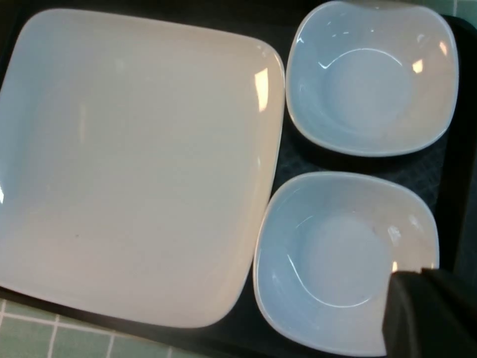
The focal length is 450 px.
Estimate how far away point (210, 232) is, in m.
0.356
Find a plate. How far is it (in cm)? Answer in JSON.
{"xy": [117, 198], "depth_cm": 36.8}
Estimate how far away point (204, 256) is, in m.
0.352
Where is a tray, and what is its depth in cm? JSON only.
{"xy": [455, 173], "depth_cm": 34.1}
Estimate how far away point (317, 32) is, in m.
0.360
